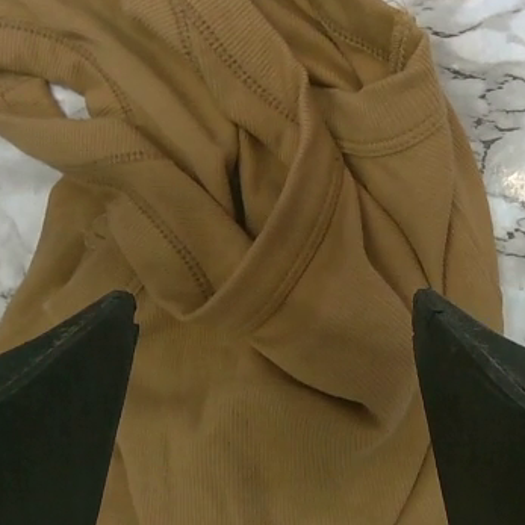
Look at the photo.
### What's the along-axis gap between the gripper tips and the cloth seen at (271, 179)? Use centimetres. Roughly is fine.
8

